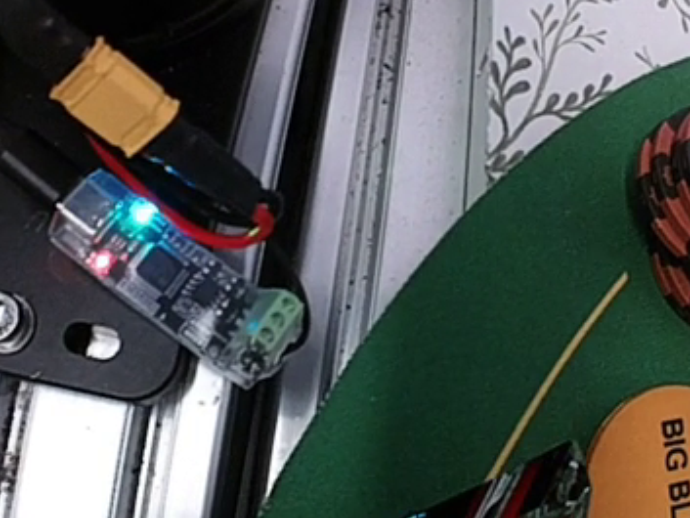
Answer this for the image: the point at (509, 124) closer to the camera than the point at (233, 446)?
No

For the point at (395, 233) and the point at (681, 174), whose distance to the camera is larger?
The point at (395, 233)

Where along the depth axis is the point at (247, 274), counting from the camera (inches)? Roughly is fine.
5 inches

Compute the depth of the point at (6, 491) in camera coordinates. Give it in inches. Roughly is fine.
5 inches

Between the point at (126, 348) and the point at (247, 274), what's the distance (inches)? Roughly is fine.
1 inch

Would you say the point at (126, 348) sits under 3.5 inches away from the camera?
No

